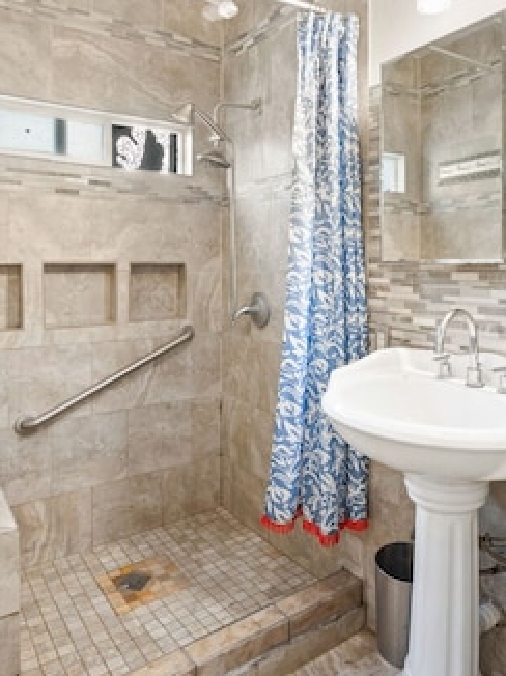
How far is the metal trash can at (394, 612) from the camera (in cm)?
171.6
